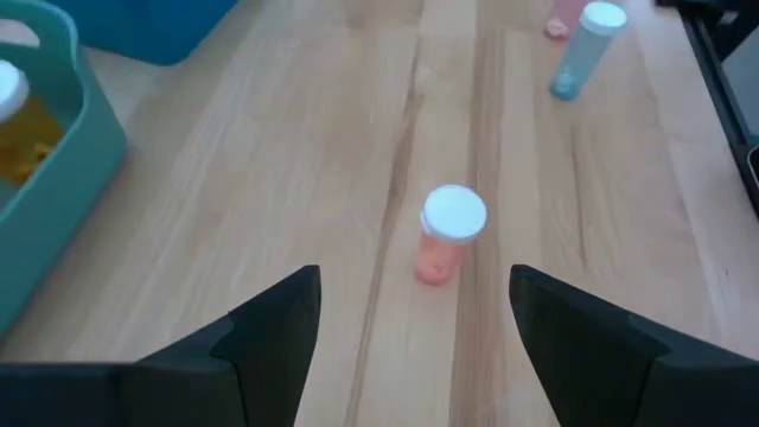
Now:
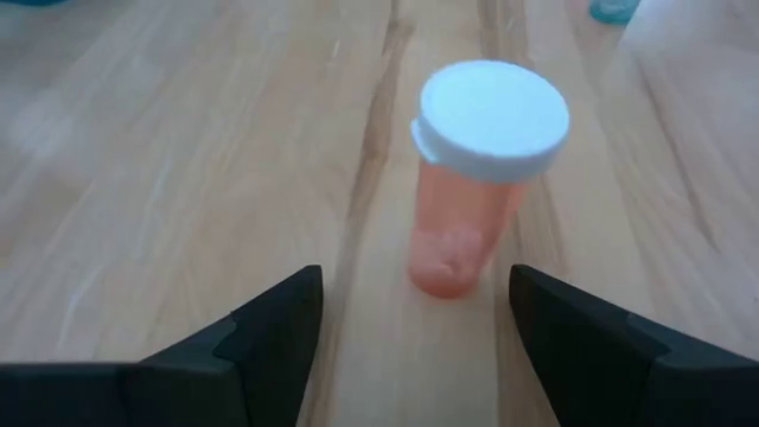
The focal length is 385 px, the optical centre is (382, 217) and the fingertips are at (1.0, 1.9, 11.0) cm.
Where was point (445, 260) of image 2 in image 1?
[433, 266]
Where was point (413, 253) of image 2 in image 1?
[416, 261]
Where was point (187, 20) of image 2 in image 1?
[270, 83]
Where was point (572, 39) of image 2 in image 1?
[532, 111]
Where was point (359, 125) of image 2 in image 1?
[387, 174]
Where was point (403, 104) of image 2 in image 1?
[416, 157]
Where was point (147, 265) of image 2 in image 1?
[270, 260]
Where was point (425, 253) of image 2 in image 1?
[422, 262]
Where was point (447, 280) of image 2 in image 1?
[435, 276]
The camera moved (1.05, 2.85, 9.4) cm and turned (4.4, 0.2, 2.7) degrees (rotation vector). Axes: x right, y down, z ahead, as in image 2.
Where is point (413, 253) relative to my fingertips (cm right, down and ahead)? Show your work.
In image 1: (416, 261)
Lens distortion: small
Corrected for the turn = (416, 261) rotated by (-4.4, -0.2, -2.7) degrees = (418, 290)
Shift in y = 290 - 253 = 37 px
Pixels from centre = 290 - 217 = 73 px
Depth = (focal length * move down - pixels from centre * move ahead) / shift = (385 * 2.85 - 73 * 9.4) / 37 = (1097.25 - 686.2) / 37 = 411.05 / 37 = 11.1 cm
Right of the camera = (x - centre x) * depth / focal length = (413 - 382) * 11.1 / 385 = 0.9 cm
Down from the camera = (y - centre y) * depth / focal length = (253 - 217) * 11.1 / 385 = 1.0 cm
From the fingertips = (right, down, depth) - fingertips = (0.9, 1.0, 11.1) - (1.0, 1.9, 11.0) = (-0.1, -0.9, 0.1) cm
Between the fingers? maybe
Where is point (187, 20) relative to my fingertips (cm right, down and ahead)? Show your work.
In image 1: (270, 83)
Lens distortion: small
Corrected for the turn = (270, 83) rotated by (-4.4, -0.2, -2.7) degrees = (266, 120)
Shift in y = 120 - 20 = 100 px
Pixels from centre = 120 - 217 = -97 px
Depth = (focal length * move down - pixels from centre * move ahead) / shift = (385 * 2.85 - (-97) * 9.4) / 100 = (1097.25 - (-911.8)) / 100 = 2009.05 / 100 = 20.1 cm
Right of the camera ≈ -10.3 cm
Down from the camera ≈ -10.4 cm
From the fingertips = (right, down, depth) - fingertips = (-10.3, -10.4, 20.1) - (1.0, 1.9, 11.0) = (-11.3, -12.3, 9.1) cm
Between the fingers? no
